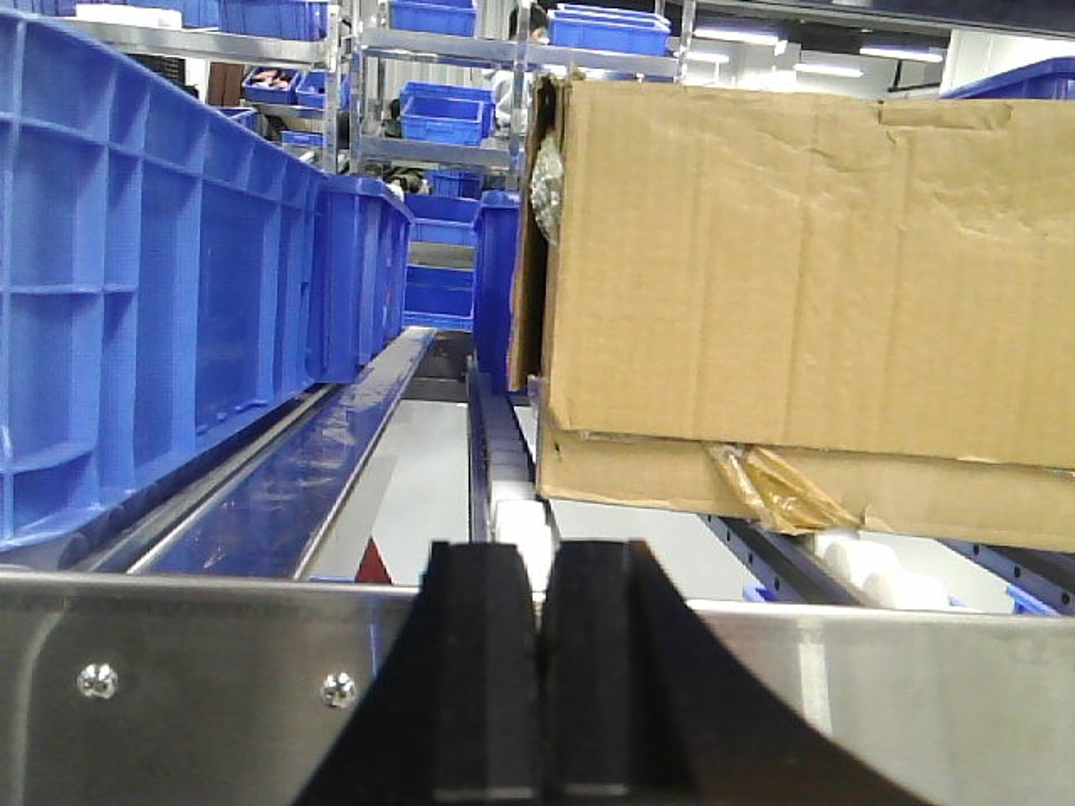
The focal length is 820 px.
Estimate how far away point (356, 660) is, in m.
0.217
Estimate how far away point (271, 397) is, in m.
0.517
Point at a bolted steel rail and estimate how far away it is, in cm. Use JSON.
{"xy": [168, 670], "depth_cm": 20.6}
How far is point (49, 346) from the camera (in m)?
0.266
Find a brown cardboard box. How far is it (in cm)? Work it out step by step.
Pixel: (807, 284)
Endpoints: (804, 525), (823, 95)
Apparent span = √((823 - 804)² + (525 - 95)²) = 430 px
True span ≈ 18.8 cm
Distance = focal length × true span / apparent span = 820 × 18.8 / 430 = 35.9 cm
